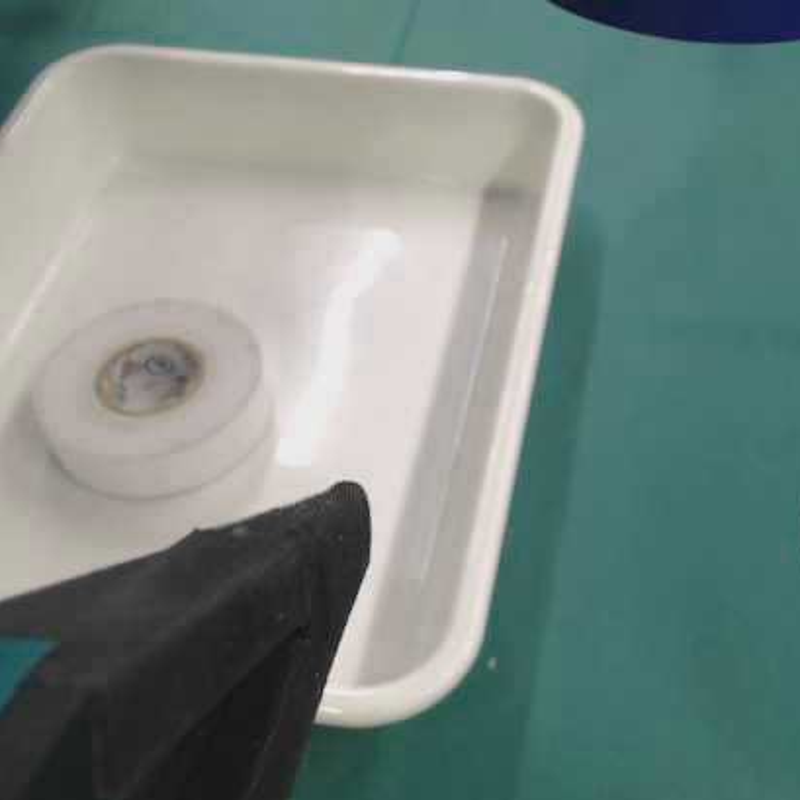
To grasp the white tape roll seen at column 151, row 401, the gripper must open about 7.5 centimeters.
